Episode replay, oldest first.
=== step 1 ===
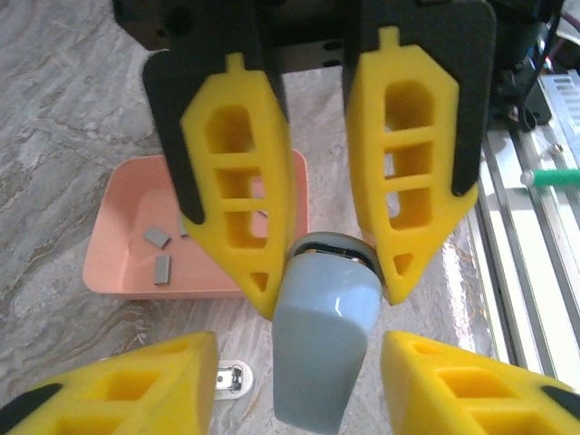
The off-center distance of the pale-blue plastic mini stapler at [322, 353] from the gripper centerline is 5 mm to the right.
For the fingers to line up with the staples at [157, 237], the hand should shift 132 mm to the left.
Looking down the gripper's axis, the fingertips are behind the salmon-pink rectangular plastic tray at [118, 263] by 200 mm.
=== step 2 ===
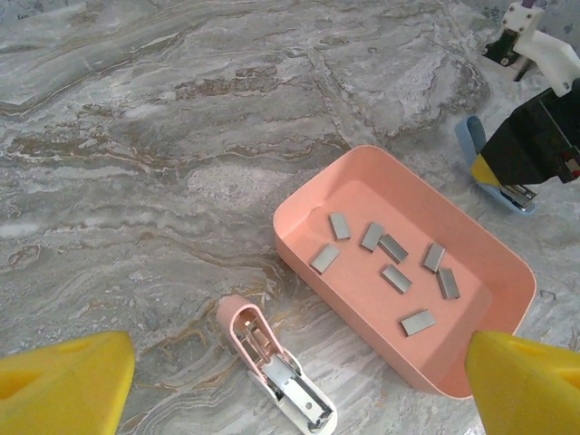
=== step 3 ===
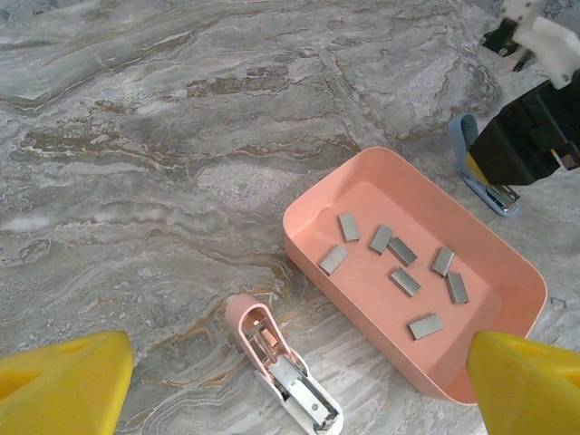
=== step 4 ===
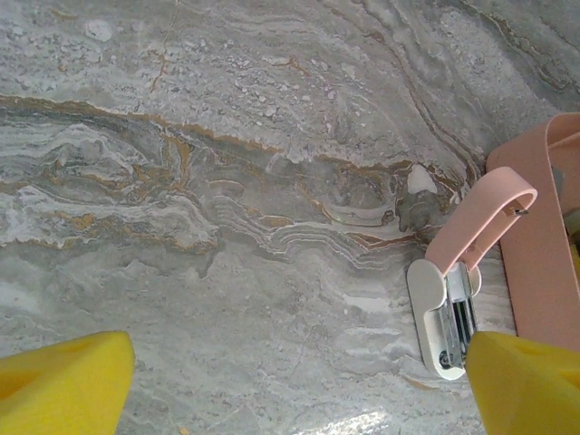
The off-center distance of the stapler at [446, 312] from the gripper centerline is 74 mm to the right.
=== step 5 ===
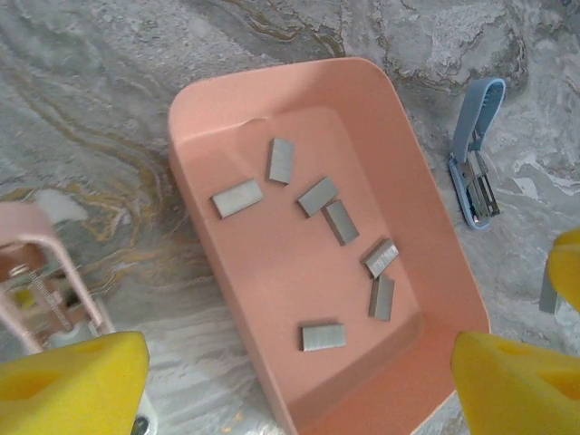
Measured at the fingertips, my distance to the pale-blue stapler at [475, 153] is 240 mm.
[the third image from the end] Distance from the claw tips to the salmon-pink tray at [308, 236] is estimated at 214 mm.
